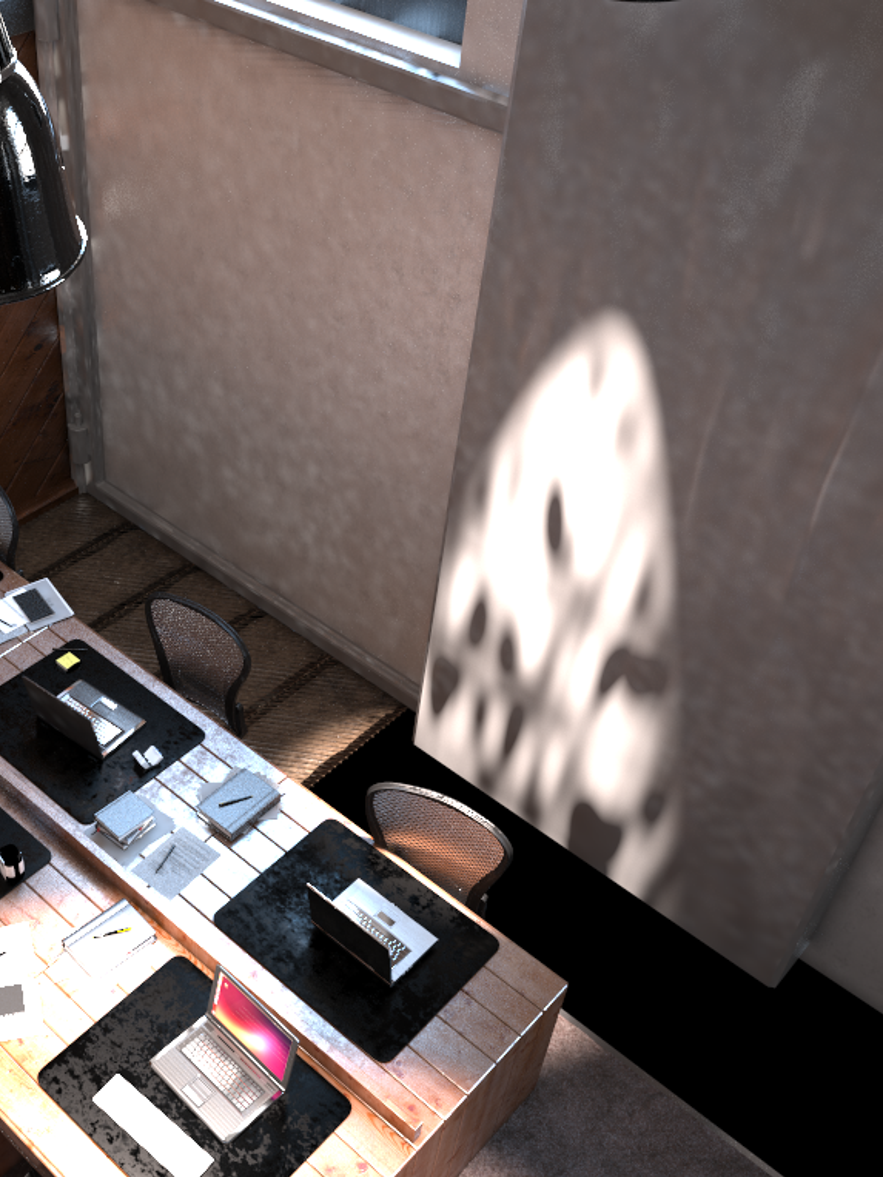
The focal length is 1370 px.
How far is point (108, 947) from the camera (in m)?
4.896
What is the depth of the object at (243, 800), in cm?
546.5
